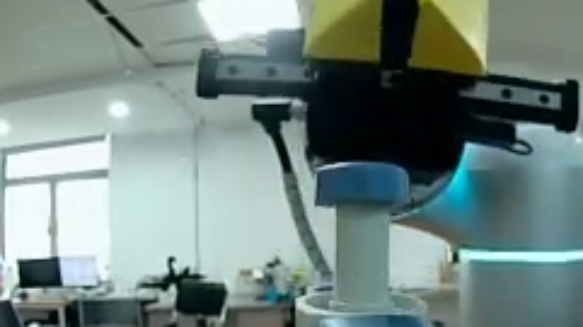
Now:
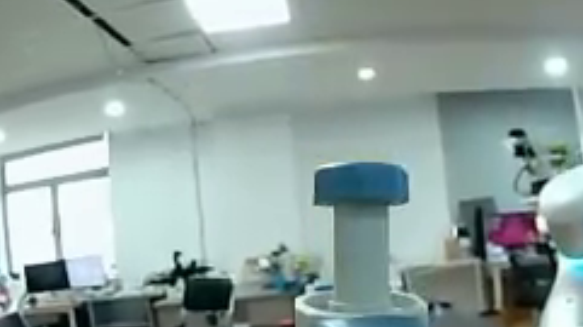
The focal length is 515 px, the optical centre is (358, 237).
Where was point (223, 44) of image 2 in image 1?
[232, 53]
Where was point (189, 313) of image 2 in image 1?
[181, 315]
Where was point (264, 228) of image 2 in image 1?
[260, 241]
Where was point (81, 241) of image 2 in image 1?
[76, 240]
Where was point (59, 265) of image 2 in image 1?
[52, 262]
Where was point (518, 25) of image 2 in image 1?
[525, 53]
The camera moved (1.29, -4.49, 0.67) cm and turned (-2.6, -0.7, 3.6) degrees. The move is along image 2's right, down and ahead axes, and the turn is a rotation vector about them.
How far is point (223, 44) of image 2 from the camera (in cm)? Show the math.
Match in image 1: (232, 53)
Lens distortion: too large to triangulate
Depth by eye ~ 362.4 cm
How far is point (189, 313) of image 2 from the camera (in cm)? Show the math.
Match in image 1: (181, 315)
Lens distortion: too large to triangulate
Depth by eye ~ 254.9 cm
